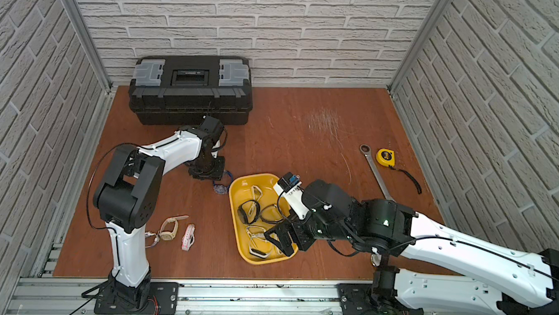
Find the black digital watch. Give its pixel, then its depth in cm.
(248, 211), 88.6 cm
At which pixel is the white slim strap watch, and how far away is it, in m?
(257, 193), 0.911 m
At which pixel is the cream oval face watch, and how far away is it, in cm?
(253, 251), 81.4 cm
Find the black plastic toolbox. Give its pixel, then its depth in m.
(163, 90), 0.977 m
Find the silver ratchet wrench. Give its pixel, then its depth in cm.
(365, 149), 104.1 cm
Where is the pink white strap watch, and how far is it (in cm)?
(188, 240), 81.6 cm
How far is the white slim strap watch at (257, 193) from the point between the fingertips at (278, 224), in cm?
20.9
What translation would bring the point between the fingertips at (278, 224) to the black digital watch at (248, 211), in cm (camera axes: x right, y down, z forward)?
-6.3, 2.5, 18.1
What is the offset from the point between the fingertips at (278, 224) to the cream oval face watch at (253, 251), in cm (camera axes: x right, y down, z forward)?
-5.1, 11.3, 10.9
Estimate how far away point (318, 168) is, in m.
1.001
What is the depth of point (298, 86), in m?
1.258
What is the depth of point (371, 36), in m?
1.099
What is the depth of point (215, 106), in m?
1.001
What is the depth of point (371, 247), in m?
0.487
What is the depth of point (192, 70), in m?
1.032
